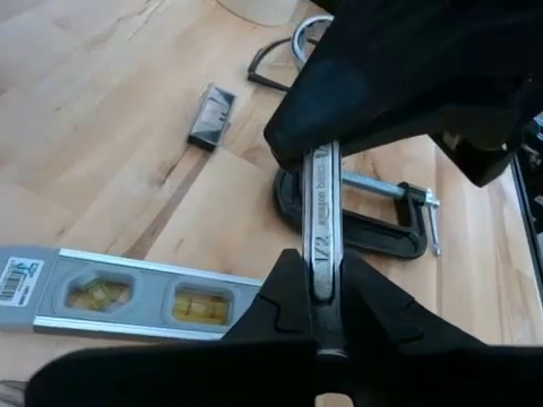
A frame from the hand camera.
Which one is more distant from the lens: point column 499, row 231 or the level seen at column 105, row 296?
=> point column 499, row 231
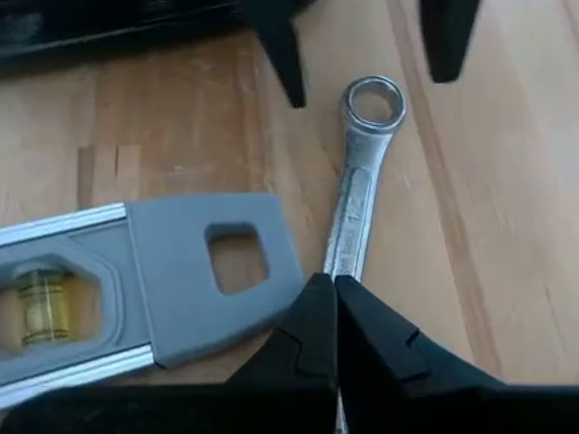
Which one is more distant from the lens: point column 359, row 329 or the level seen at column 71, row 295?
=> the level seen at column 71, row 295
